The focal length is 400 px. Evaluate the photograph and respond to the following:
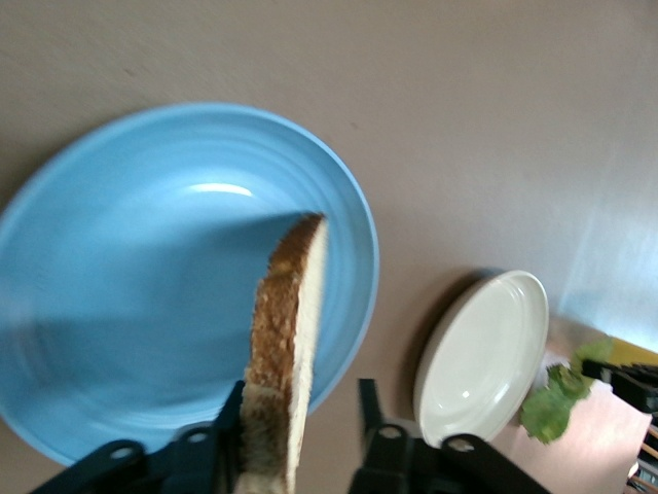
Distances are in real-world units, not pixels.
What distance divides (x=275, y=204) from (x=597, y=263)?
0.509 m

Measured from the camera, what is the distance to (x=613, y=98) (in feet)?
1.451

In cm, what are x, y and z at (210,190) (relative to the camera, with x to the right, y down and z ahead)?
(-6.3, -3.1, 20.4)

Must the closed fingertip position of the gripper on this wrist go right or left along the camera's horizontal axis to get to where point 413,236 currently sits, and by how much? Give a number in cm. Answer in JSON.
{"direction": "right", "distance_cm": 7.4}

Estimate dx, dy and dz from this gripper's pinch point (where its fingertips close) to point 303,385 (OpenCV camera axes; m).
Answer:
(-0.002, -0.003, 0.012)

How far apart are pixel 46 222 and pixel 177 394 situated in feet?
0.368

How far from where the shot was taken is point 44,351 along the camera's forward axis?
0.580 feet

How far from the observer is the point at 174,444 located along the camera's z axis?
113mm

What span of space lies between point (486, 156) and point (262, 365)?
0.939 ft

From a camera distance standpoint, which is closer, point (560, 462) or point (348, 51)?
point (348, 51)

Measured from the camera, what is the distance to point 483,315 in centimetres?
39.2

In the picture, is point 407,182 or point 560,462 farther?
point 560,462

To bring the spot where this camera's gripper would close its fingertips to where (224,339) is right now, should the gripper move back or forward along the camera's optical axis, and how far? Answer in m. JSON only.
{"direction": "forward", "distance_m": 0.064}

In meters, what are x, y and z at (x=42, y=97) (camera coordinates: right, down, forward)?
(-0.119, -0.063, 0.162)

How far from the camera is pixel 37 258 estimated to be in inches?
6.55

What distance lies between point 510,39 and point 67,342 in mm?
366

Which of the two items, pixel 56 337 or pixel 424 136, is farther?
pixel 424 136

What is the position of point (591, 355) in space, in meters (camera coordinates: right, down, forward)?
(0.351, 0.141, 0.534)

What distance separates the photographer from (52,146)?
6.63 inches

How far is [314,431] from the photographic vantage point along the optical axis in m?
0.306

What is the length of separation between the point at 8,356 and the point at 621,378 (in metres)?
0.587

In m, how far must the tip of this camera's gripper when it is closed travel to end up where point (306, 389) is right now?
0.029

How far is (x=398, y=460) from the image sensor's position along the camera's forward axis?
10.2cm

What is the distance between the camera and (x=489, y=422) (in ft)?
1.463

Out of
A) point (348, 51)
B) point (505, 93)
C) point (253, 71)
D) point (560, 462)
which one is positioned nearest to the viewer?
point (253, 71)

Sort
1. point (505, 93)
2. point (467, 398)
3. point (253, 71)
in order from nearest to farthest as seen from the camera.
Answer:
point (253, 71), point (505, 93), point (467, 398)

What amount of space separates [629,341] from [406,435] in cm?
81.6
